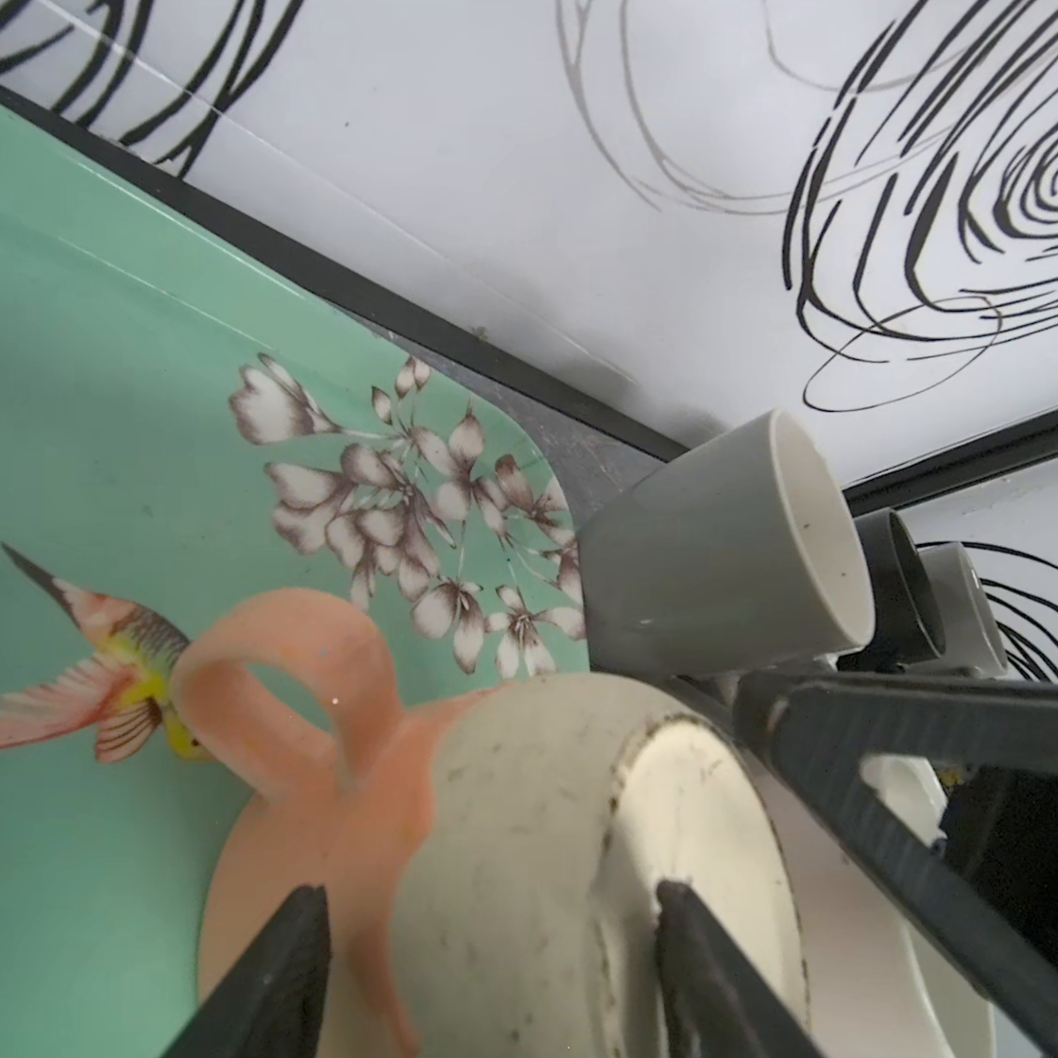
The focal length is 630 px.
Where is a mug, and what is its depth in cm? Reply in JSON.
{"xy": [721, 561], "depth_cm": 20.5}
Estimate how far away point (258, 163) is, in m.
0.222
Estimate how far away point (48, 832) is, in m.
0.119
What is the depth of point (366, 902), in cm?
9.6
